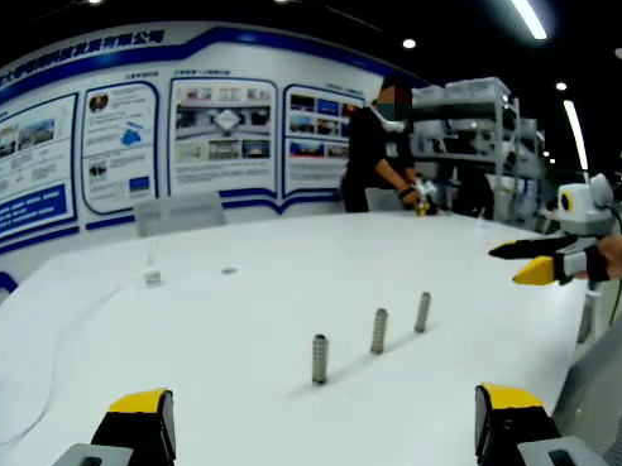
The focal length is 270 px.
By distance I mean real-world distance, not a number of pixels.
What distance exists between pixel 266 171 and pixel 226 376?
2.24m

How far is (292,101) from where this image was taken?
7.632ft

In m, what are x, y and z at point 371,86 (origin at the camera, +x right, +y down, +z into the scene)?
(0.666, -1.717, 2.720)

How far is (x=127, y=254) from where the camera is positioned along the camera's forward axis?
28.20 inches

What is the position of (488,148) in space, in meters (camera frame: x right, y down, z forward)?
(1.543, -0.803, 1.911)

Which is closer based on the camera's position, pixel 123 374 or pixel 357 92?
pixel 123 374

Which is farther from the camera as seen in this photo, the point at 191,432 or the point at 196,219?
the point at 196,219

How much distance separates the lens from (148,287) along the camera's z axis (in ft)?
1.51

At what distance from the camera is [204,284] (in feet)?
1.63

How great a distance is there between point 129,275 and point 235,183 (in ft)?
5.89

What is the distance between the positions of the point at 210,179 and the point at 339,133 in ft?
4.51

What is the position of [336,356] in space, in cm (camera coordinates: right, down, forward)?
(3.0, 14.5, 29.1)

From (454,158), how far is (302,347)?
2420 mm

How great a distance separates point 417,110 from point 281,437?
10.309 feet

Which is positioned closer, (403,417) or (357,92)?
(403,417)

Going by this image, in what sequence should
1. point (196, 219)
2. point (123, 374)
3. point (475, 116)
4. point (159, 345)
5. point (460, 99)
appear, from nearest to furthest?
point (123, 374), point (159, 345), point (196, 219), point (460, 99), point (475, 116)

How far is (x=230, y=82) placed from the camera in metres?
2.01

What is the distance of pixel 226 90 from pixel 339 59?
50.52 inches

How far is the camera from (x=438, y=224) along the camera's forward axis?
3.934ft

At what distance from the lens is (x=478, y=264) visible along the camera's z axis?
618mm

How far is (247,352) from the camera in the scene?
0.29 m

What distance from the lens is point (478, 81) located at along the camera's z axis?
1.85 m

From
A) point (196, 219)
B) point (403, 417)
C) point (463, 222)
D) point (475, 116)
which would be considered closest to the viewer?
point (403, 417)
